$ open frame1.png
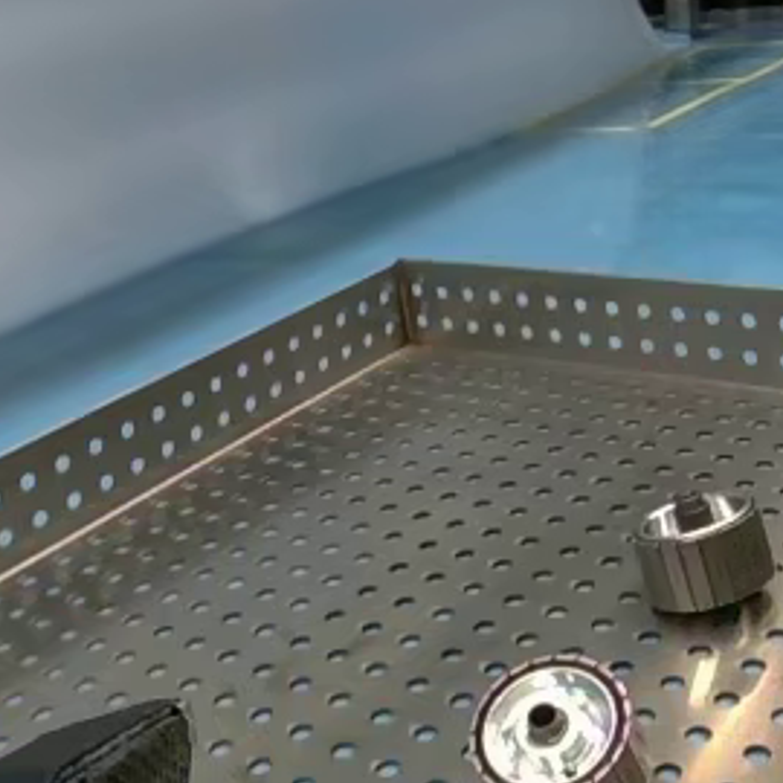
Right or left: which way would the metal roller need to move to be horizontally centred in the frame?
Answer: Left.
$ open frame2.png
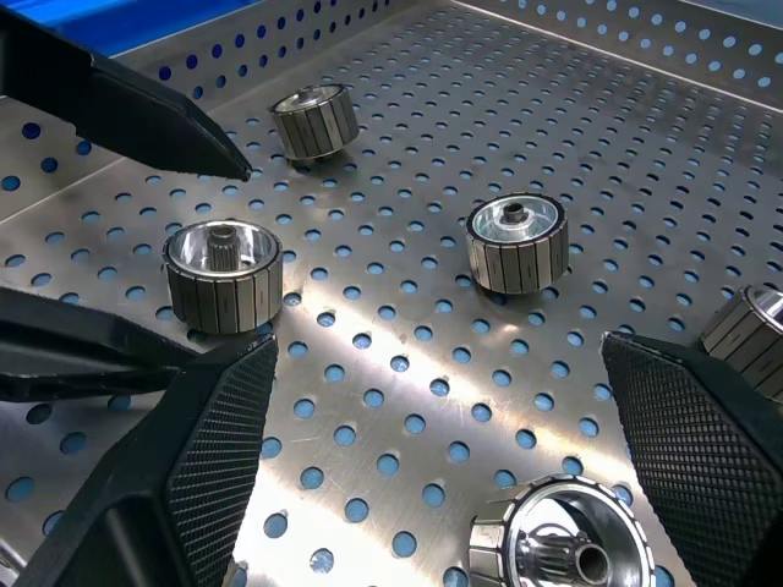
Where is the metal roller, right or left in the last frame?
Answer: Left.
